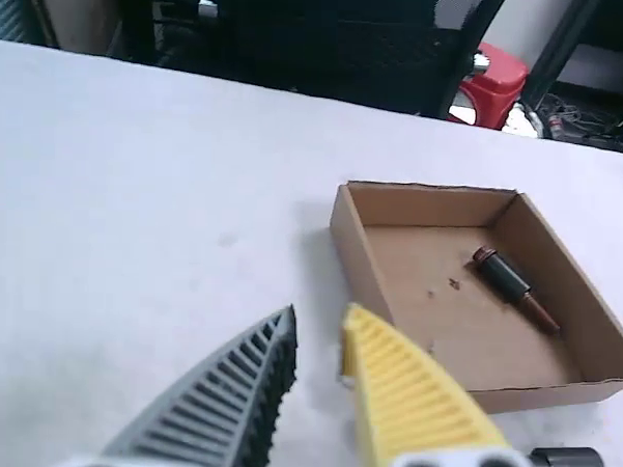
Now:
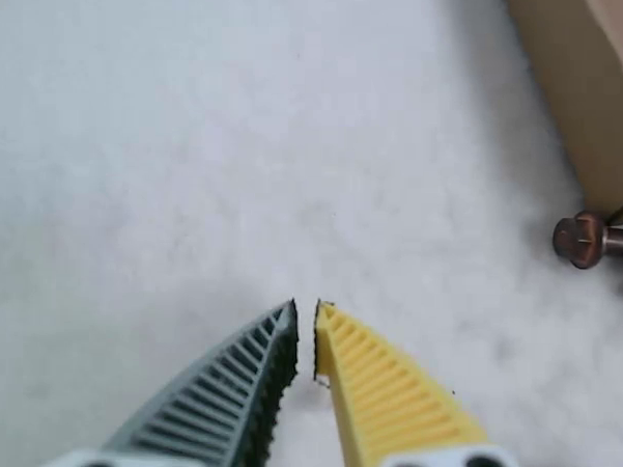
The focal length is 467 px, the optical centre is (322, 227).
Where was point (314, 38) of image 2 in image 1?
[208, 277]
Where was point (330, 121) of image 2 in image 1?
[213, 342]
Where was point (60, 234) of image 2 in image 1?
out of view
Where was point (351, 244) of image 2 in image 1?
hidden
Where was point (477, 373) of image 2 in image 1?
out of view
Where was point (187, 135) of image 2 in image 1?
[97, 350]
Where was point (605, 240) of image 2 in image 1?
hidden
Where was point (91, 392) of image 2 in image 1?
out of view
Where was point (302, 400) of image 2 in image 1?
out of view
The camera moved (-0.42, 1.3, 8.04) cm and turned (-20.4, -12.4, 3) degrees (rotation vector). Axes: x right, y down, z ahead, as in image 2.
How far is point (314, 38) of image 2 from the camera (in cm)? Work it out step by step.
In image 1: (208, 277)
Lens distortion: small
Without the rotation = (208, 277) rotated by (20.4, 12.4, -3) degrees = (309, 112)
Disparity in y = 112 - 38 = 74 px
Pixels from centre = 112 - 227 = -115 px
Depth = (focal length · move down - pixels from centre · move ahead) / disparity = (467 · 1.3 - (-115) · 8.04) / 74 = (607.1 - (-924.6)) / 74 = 1531.7 / 74 = 20.7 cm
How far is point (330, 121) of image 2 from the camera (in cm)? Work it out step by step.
In image 1: (213, 342)
Lens distortion: small
Without the rotation = (213, 342) rotated by (20.4, 12.4, -3) degrees = (320, 175)
Disparity in y = 175 - 121 = 54 px
Pixels from centre = 175 - 227 = -52 px
Depth = (focal length · move down - pixels from centre · move ahead) / disparity = (467 · 1.3 - (-52) · 8.04) / 54 = (607.1 - (-418.08)) / 54 = 1025.18 / 54 = 19.0 cm
